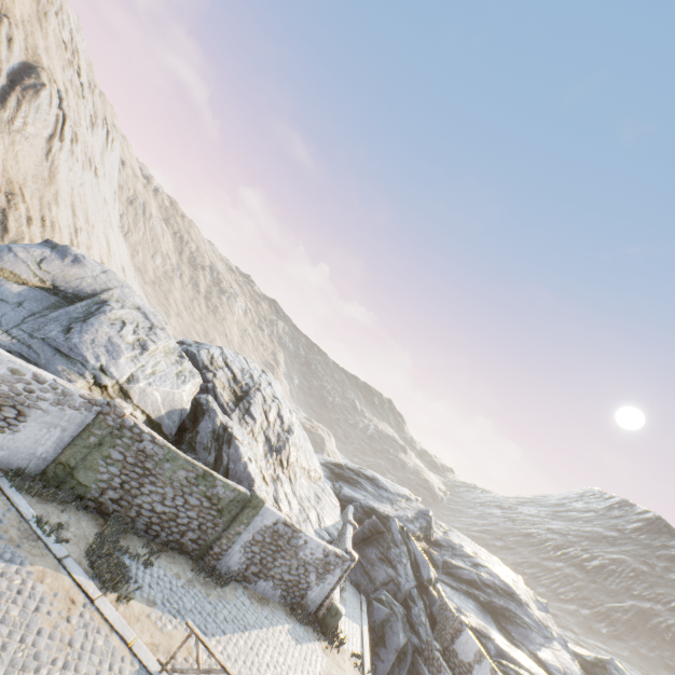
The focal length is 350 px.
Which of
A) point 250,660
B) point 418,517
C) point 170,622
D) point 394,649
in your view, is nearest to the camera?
point 170,622

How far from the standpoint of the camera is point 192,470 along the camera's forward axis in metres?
12.8

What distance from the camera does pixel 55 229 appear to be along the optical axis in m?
28.4

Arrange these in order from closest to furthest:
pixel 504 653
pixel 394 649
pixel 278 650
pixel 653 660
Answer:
1. pixel 278 650
2. pixel 394 649
3. pixel 504 653
4. pixel 653 660

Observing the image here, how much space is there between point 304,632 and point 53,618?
1014 cm

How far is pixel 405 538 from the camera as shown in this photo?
25.7 meters

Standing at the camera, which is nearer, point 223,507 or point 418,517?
point 223,507

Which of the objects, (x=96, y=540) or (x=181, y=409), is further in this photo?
(x=181, y=409)

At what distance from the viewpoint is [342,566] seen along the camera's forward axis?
1595cm

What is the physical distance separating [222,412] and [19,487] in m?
9.84

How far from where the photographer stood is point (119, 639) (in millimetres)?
8538

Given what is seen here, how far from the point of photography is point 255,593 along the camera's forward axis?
46.5 ft

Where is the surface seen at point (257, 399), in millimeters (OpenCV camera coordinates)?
(-5366, 4163, 23111)

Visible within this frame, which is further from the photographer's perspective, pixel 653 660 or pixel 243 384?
pixel 653 660

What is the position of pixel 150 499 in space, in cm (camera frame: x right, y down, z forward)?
(-664, 578, 1229)

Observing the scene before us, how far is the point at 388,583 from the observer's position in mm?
22526

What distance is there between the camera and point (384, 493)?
3316 centimetres

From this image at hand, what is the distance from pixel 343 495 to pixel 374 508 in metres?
3.14

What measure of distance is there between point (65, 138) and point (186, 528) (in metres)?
37.2

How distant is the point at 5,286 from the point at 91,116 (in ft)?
193

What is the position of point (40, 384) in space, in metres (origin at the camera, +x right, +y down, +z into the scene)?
(-8.86, 1.41, 10.33)

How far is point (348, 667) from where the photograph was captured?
14475 millimetres

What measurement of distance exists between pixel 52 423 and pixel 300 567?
11218 millimetres
